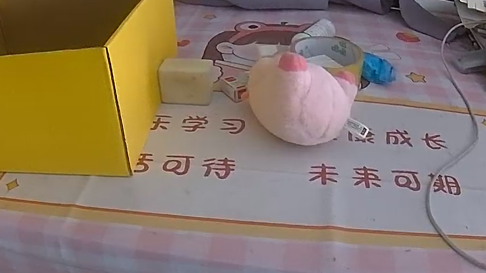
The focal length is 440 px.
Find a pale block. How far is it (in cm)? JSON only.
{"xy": [185, 79], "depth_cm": 42.6}
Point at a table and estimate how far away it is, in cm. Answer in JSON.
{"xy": [252, 262], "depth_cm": 29.6}
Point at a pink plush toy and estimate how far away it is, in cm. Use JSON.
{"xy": [302, 100], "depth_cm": 34.2}
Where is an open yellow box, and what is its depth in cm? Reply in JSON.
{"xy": [32, 114], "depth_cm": 32.0}
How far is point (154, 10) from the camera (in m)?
0.40
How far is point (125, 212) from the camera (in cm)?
33.1
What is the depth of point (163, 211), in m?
0.33
